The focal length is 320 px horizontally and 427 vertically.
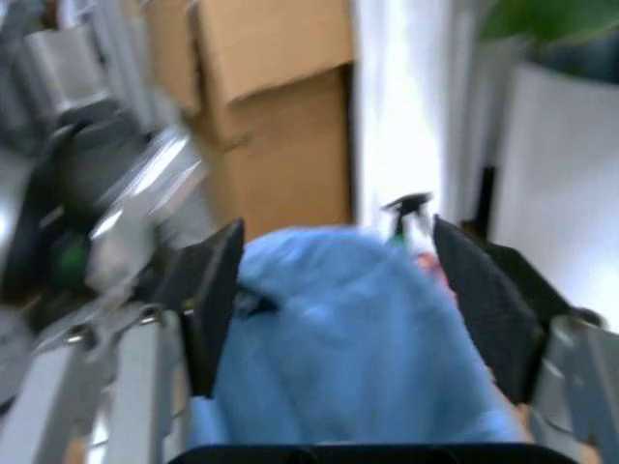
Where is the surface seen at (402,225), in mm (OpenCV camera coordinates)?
(207, -15, 659)

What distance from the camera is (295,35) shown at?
0.655m

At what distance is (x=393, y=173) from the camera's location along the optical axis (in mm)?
721

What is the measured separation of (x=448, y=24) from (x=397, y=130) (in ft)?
0.574

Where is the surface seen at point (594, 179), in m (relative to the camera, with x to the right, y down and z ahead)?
(0.369, -0.054, 0.390)

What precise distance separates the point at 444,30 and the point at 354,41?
0.204 metres

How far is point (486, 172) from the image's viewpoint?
95.2 cm

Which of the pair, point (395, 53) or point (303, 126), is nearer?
point (395, 53)

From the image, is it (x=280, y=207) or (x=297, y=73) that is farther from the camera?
(x=280, y=207)

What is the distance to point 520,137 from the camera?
49.0 centimetres

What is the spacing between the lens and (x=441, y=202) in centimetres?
73.2

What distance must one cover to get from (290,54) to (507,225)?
1.593 feet

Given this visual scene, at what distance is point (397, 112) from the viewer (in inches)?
26.32

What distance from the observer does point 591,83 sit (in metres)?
0.372

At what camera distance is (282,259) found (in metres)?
0.315

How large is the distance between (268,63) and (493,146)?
28.26 inches

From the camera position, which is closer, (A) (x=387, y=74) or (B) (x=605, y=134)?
(B) (x=605, y=134)
